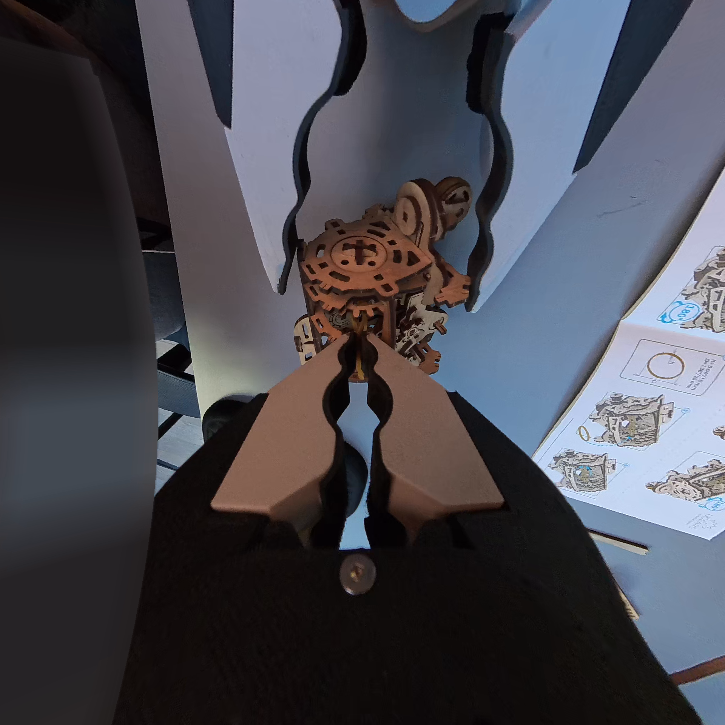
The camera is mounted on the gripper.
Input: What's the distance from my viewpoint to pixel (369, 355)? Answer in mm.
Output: about 120 mm
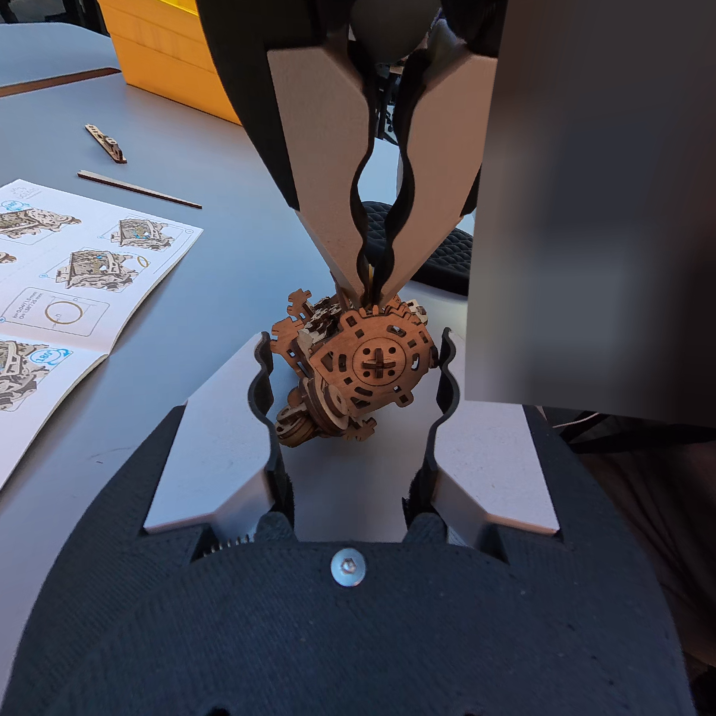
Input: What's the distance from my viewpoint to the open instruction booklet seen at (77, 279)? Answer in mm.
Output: about 197 mm
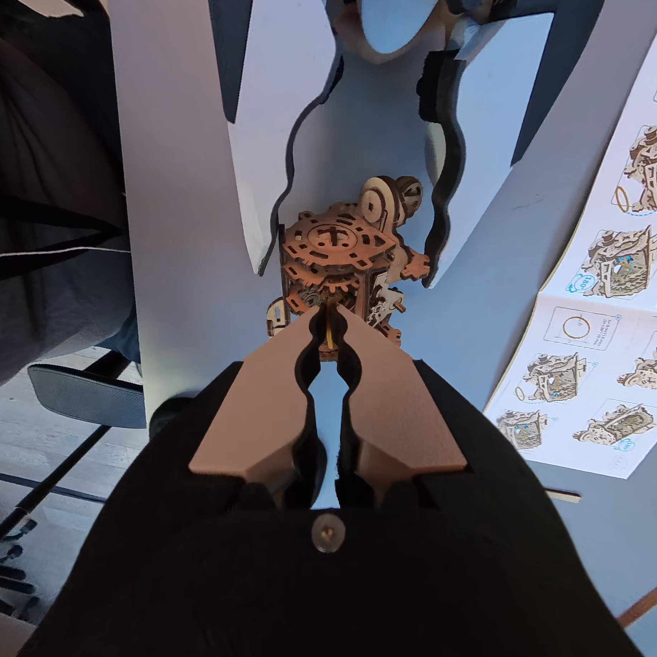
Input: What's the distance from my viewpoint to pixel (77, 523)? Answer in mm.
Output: about 1751 mm
